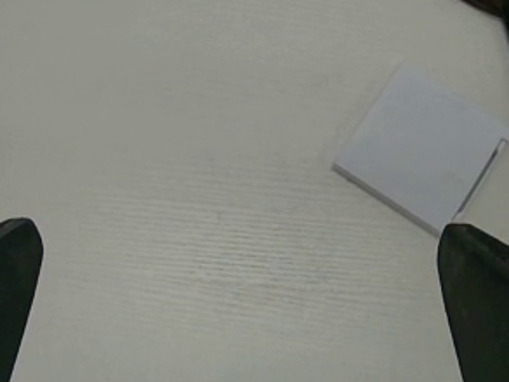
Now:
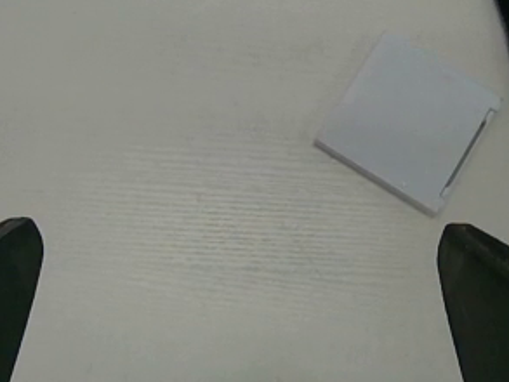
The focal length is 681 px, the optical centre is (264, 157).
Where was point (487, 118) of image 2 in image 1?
[498, 148]
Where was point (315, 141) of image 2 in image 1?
[333, 165]
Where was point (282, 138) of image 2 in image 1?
[301, 161]
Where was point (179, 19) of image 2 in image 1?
[206, 46]
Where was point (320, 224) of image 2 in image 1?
[336, 245]
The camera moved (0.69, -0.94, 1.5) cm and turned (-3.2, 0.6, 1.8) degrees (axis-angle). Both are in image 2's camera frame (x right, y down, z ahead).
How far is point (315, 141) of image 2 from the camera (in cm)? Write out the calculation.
Match in image 1: (333, 165)
Lens distortion: small
Without the rotation = (333, 165) rotated by (3.2, -0.6, -1.8) degrees = (325, 125)
Shift in y = 125 - 141 = -16 px
Pixels from centre = 125 - 157 = -32 px
Depth = (focal length × move down - pixels from centre × move ahead) / shift = (681 × (-0.94) - (-32) × 1.5) / (-16) = (-640.14 - (-48)) / (-16) = -592.14 / (-16) = 37.0 cm
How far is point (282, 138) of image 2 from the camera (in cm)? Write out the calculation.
Match in image 1: (301, 161)
Lens distortion: small
Without the rotation = (301, 161) rotated by (3.2, -0.6, -1.8) degrees = (293, 122)
Shift in y = 122 - 138 = -16 px
Pixels from centre = 122 - 157 = -35 px
Depth = (focal length × move down - pixels from centre × move ahead) / shift = (681 × (-0.94) - (-35) × 1.5) / (-16) = (-640.14 - (-52.5)) / (-16) = -587.64 / (-16) = 36.7 cm
